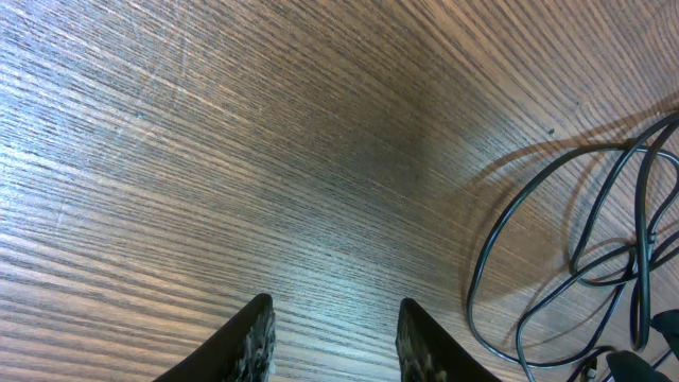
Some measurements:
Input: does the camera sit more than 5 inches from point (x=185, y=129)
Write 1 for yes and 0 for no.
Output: 0
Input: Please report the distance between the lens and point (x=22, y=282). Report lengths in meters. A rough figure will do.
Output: roughly 0.11 meters
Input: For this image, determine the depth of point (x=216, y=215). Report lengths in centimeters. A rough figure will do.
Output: roughly 12 centimeters
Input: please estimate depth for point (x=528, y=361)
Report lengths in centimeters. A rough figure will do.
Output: roughly 26 centimeters
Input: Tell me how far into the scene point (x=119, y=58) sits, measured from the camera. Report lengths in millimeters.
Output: roughly 90 millimeters
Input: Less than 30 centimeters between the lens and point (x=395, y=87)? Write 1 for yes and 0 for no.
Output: 1
